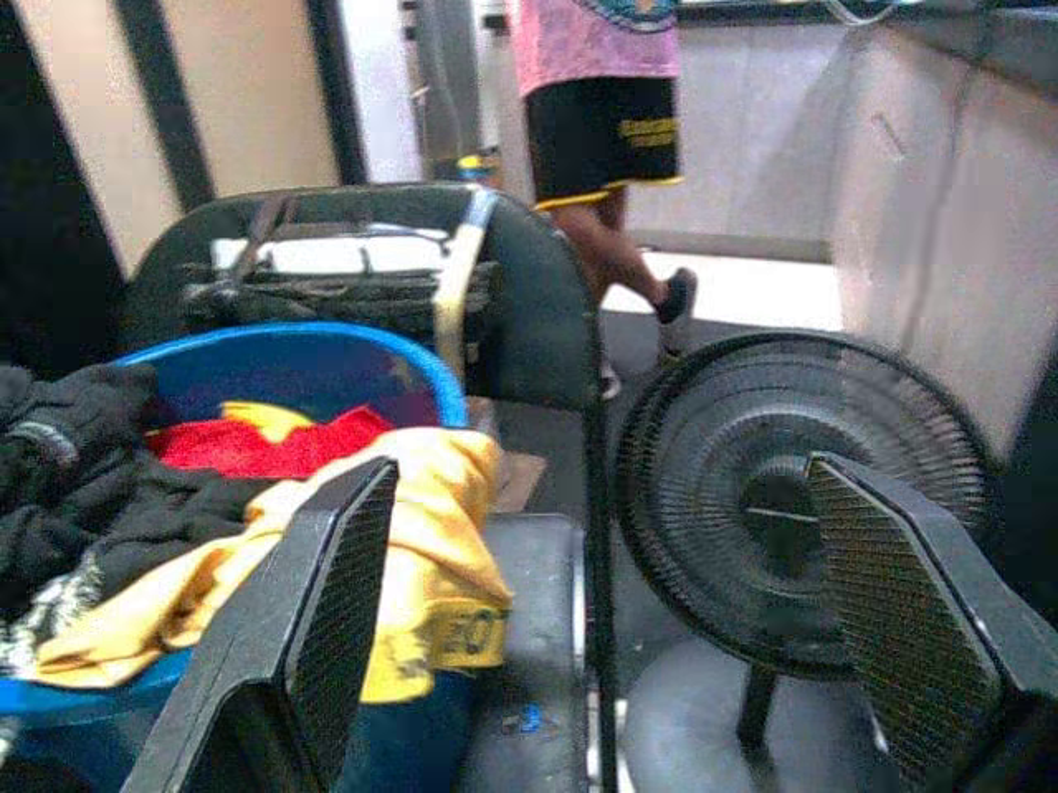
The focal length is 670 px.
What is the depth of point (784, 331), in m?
0.563
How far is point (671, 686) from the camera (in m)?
0.908
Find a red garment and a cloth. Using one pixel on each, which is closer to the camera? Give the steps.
Red garment: at (228, 446), depth ~ 48.8 cm
Cloth: at (567, 40), depth ~ 118.4 cm
Depths: 48.8 < 118.4
Closer to the camera: red garment
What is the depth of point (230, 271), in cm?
51.8
